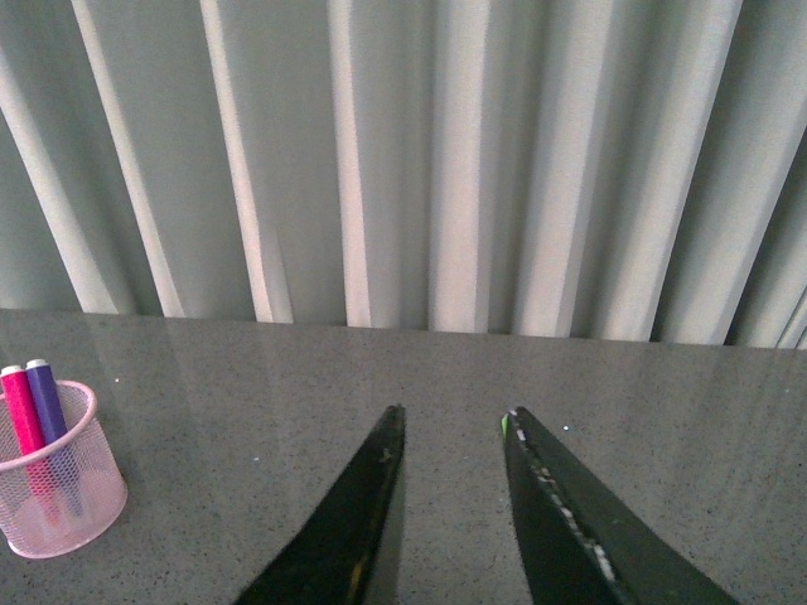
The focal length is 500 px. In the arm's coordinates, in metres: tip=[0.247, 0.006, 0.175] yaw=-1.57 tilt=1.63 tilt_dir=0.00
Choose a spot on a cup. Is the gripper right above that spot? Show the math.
Cup: pixel (62, 484)
Spot straight below the gripper: below the picture
Error right in the picture ≈ -0.242 m
Error up in the picture ≈ 0.165 m
Picture right, in the arm's axes = (cos(yaw), sin(yaw)) = (cos(-1.57), sin(-1.57)) = (0.001, -1.000)
Picture up, in the arm's axes = (-sin(yaw), cos(yaw)) = (1.000, 0.001)
Move = error right × picture right + error up × picture up = -0.242 × (0.001, -1.000) + 0.165 × (1.000, 0.001) = (0.165, 0.242) m
New position = tip + move = (0.247, 0.006) + (0.165, 0.242) = (0.412, 0.248) m
Length of the move = √(0.165² + 0.242²) = 0.293 m
Lined up (within 0.02 m)? 0.293 ≥ 0.02, so no
